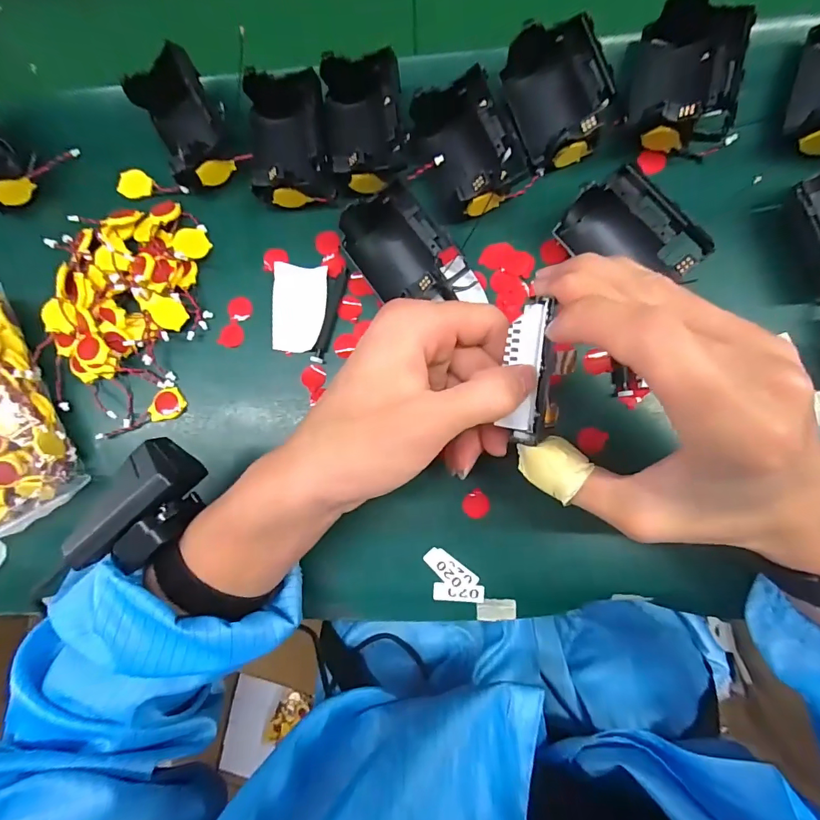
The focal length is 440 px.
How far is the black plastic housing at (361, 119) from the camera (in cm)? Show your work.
Endpoints: (365, 55), (377, 172)
True size ≈ 7.3 cm
Size in pixels = √((377 - 365)² + (172 - 55)²) = 118 px
Distance = focal length · true size / size in pixels = 440 · 7.3 / 118 = 27.2 cm
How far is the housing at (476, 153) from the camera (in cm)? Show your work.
Endpoints: (433, 88), (491, 211)
True size ≈ 8.2 cm
Size in pixels = √((491 - 433)² + (211 - 88)²) = 136 px
Distance = focal length · true size / size in pixels = 440 · 8.2 / 136 = 26.5 cm
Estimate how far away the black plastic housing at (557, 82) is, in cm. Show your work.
Endpoints: (532, 23), (584, 158)
True size ≈ 8.7 cm
Size in pixels = √((584 - 532)² + (158 - 23)²) = 145 px
Distance = focal length · true size / size in pixels = 440 · 8.7 / 145 = 26.4 cm
